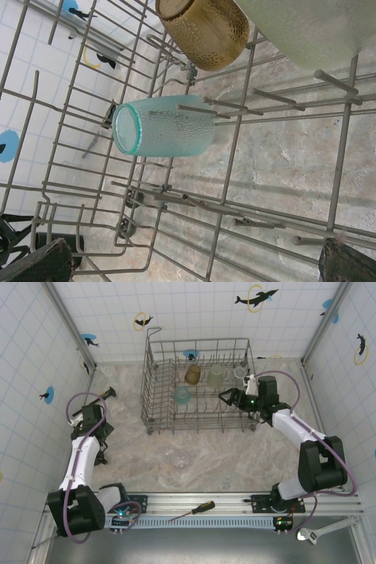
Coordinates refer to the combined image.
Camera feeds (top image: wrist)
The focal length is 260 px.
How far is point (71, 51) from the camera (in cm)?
73.7
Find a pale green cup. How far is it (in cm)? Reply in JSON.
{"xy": [312, 26], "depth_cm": 17.0}
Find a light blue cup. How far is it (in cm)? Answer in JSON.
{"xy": [163, 125], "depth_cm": 26.6}
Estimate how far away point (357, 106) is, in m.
0.225
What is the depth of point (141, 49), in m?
0.642
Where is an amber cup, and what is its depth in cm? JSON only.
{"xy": [206, 29], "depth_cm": 23.7}
